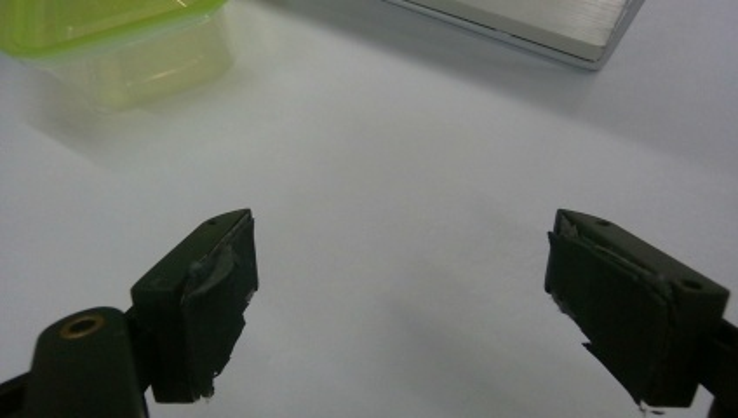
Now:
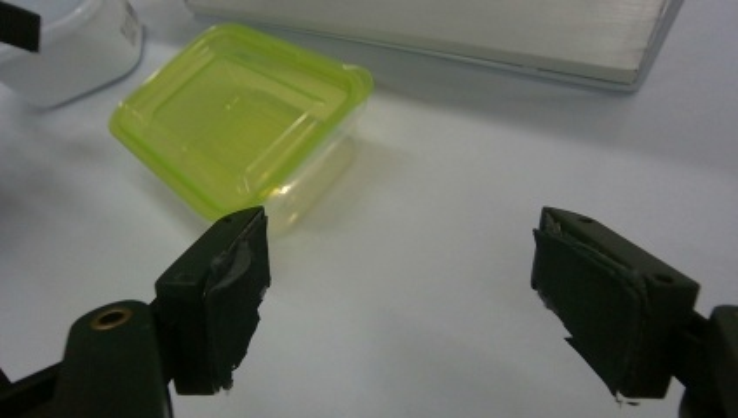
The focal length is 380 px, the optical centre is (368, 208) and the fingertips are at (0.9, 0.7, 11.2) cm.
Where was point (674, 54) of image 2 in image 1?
[634, 44]
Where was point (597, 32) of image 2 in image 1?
[571, 8]
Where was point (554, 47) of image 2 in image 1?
[528, 15]
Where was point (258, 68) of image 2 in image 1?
out of view
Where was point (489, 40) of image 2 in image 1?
out of view
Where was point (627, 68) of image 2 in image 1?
[594, 44]
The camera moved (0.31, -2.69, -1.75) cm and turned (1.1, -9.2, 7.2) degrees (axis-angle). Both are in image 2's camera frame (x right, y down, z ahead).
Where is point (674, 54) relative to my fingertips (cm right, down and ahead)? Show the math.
Match in image 1: (634, 44)
Lens distortion: small
Without the rotation = (634, 44) rotated by (-1.1, 9.2, -7.2) degrees = (707, -9)
Disparity in y = -9 - 54 = -63 px
Pixels from centre = -9 - 208 = -217 px
Depth = (focal length * move down - pixels from centre * move ahead) / disparity = (380 * (-2.69) - (-217) * (-1.75)) / (-63) = (-1022.2 - 379.75) / (-63) = -1401.95 / (-63) = 22.3 cm
Right of the camera ≈ 18.2 cm
Down from the camera ≈ -9.1 cm
From the fingertips = (right, down, depth) - fingertips = (18.2, -9.1, 22.3) - (0.9, 0.7, 11.2) = (17.3, -9.8, 11.1) cm
Would the fingertips close on that exact spot? no
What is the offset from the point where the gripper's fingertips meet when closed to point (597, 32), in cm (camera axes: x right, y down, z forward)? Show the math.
Match in image 1: (571, 8)
Lens distortion: small
Without the rotation = (571, 8) rotated by (-1.1, 9.2, -7.2) degrees = (624, -32)
Disparity in y = -32 - 32 = -64 px
Pixels from centre = -32 - 208 = -240 px
Depth = (focal length * move down - pixels from centre * move ahead) / disparity = (380 * (-2.69) - (-240) * (-1.75)) / (-64) = (-1022.2 - 420) / (-64) = -1442.2 / (-64) = 22.5 cm
Right of the camera ≈ 13.8 cm
Down from the camera ≈ -10.6 cm
From the fingertips = (right, down, depth) - fingertips = (13.8, -10.6, 22.5) - (0.9, 0.7, 11.2) = (12.9, -11.3, 11.3) cm
Would the fingertips close on that exact spot? no
